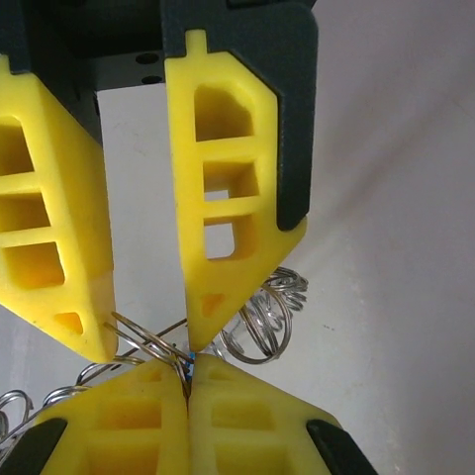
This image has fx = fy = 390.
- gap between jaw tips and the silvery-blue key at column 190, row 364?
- 11 millimetres.
